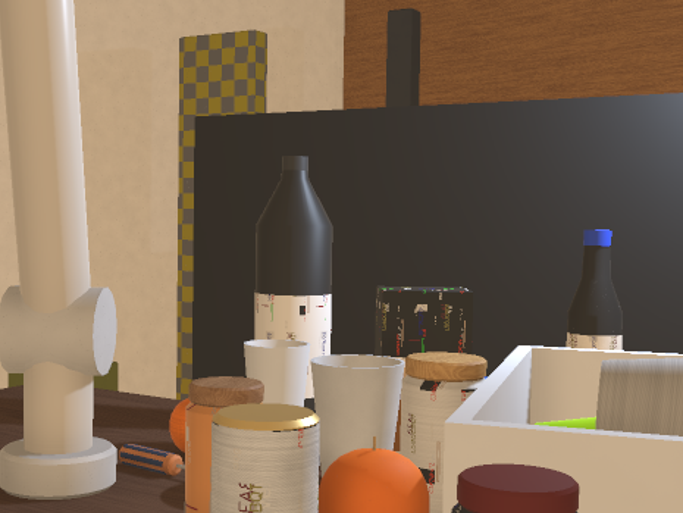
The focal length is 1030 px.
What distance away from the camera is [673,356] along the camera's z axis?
0.96 m

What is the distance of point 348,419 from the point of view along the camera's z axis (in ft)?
2.95

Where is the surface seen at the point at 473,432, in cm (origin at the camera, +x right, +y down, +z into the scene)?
(7.9, 10.6, 62.2)

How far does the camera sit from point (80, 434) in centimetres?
88.6

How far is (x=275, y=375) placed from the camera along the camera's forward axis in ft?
3.37

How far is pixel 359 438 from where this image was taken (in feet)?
2.96

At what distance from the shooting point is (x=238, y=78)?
2811 millimetres

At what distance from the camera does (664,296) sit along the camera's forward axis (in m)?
1.37

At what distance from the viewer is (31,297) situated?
0.86 meters

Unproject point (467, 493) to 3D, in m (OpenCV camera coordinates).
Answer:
(0.064, 0.121, 0.527)

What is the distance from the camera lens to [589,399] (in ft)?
3.22
